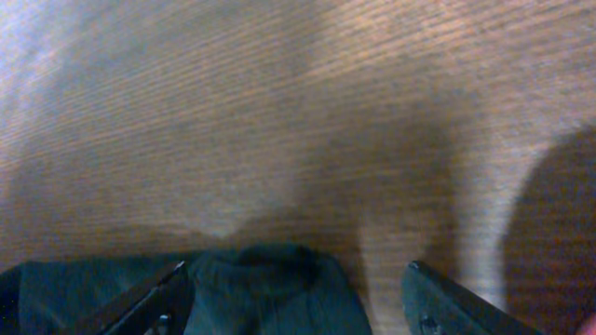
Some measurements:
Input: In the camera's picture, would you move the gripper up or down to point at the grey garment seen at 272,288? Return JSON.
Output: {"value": "down"}
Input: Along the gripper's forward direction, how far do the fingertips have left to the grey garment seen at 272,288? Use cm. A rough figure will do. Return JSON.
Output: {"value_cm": 1}
